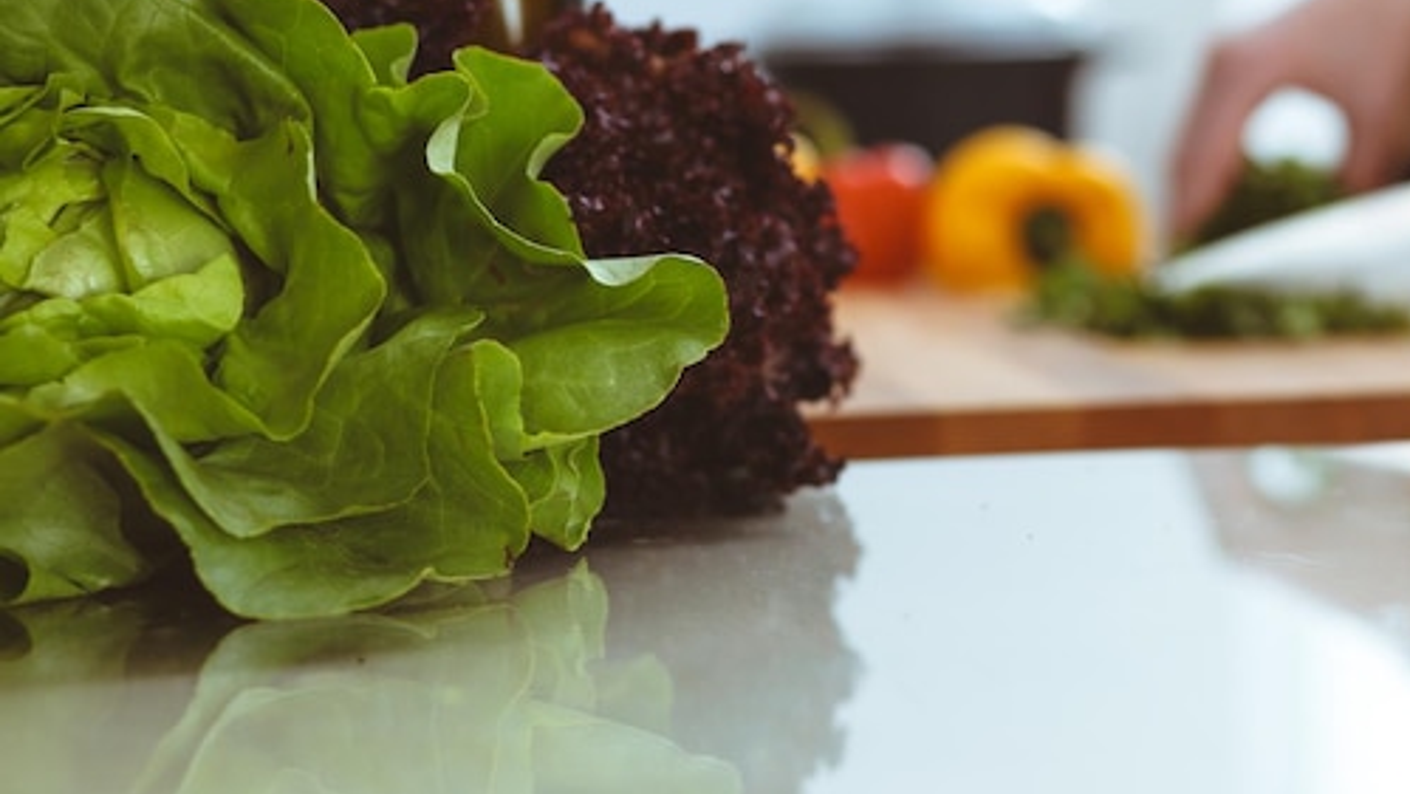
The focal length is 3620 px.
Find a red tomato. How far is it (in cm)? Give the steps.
Location: (883, 207)
Edge pixels: (877, 145), (888, 281)
Apparent span = sqrt((888 - 877)^2 + (281 - 145)^2) = 136 px
True span ≈ 6.0 cm
Depth = focal length * true span / apparent span = 3620 * 6.0 / 136 = 159.7 cm
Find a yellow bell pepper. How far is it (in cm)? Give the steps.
Location: (1027, 210)
Edge pixels: (928, 216), (1140, 204)
Apparent span = sqrt((1140 - 928)^2 + (216 - 204)^2) = 212 px
True span ≈ 9.3 cm
Depth = focal length * true span / apparent span = 3620 * 9.3 / 212 = 158.8 cm
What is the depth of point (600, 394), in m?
0.835
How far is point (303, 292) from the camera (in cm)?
82.1
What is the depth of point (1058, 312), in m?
1.306
